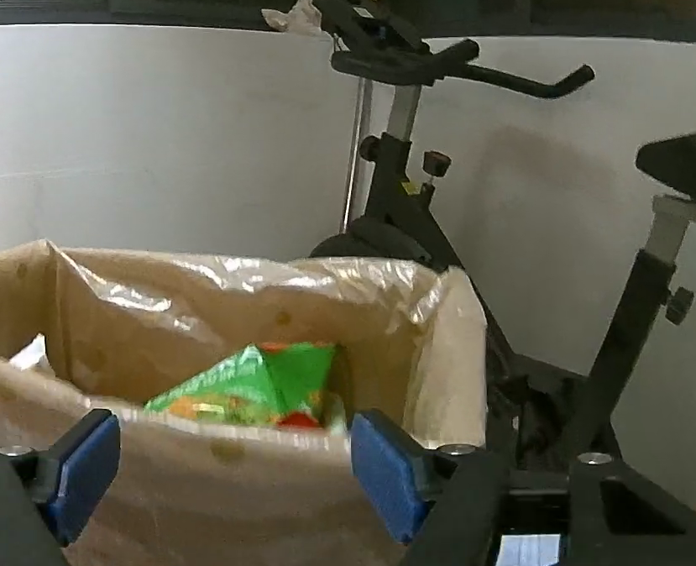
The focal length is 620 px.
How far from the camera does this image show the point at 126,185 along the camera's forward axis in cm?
122.7

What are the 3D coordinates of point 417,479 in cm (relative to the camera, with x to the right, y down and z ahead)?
(1.2, 3.1, 9.4)

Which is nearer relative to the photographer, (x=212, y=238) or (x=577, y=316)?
(x=577, y=316)

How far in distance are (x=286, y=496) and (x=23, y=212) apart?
112.7 cm

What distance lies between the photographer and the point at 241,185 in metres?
1.403

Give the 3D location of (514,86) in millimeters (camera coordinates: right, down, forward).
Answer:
(345, -386, 1184)

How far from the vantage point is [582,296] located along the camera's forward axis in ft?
3.932

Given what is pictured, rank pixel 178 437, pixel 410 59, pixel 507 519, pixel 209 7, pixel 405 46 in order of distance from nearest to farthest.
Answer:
pixel 507 519, pixel 178 437, pixel 410 59, pixel 405 46, pixel 209 7

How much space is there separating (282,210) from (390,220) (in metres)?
0.348

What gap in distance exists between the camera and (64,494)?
86mm

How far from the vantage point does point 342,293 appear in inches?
14.23

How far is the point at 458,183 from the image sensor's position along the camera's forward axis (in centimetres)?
142.2

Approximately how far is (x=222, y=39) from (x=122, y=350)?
109.1 cm

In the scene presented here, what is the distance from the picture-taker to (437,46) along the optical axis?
139.3 cm

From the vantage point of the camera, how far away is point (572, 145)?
1.172 meters

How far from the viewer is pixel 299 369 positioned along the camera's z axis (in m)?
0.344

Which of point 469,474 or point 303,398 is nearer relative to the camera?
point 469,474

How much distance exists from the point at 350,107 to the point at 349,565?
1483 millimetres

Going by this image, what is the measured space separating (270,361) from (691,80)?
99.0cm

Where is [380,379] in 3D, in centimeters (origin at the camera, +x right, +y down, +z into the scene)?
(2.0, 5.7, 36.7)

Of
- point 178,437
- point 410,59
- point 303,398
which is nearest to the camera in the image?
point 178,437

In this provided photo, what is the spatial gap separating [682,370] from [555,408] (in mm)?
277
